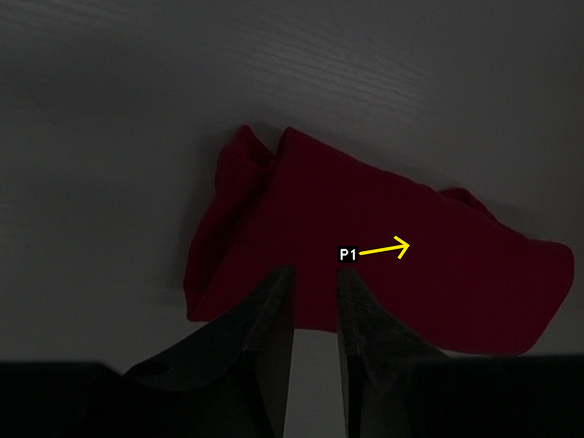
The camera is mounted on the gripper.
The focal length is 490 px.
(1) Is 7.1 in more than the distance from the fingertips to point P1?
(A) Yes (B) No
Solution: A
